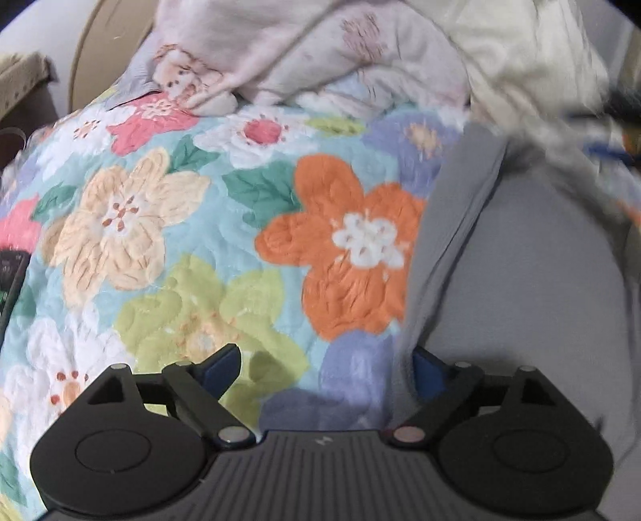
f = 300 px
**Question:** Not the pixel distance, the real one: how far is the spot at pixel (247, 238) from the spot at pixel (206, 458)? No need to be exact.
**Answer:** About 19 cm.

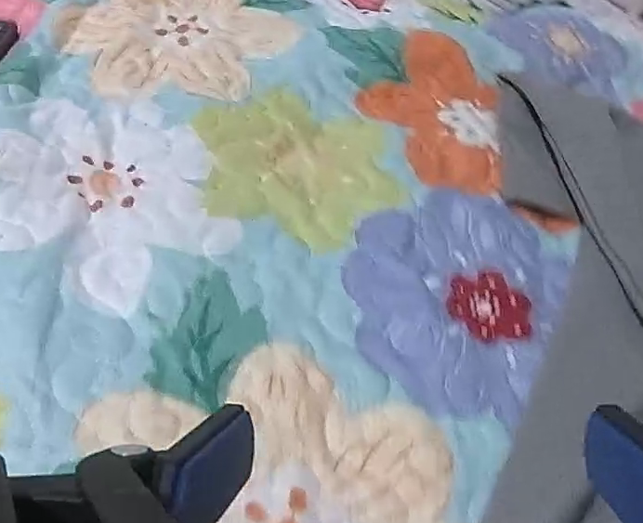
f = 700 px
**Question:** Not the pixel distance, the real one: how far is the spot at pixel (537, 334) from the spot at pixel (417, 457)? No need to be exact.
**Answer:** About 11 cm.

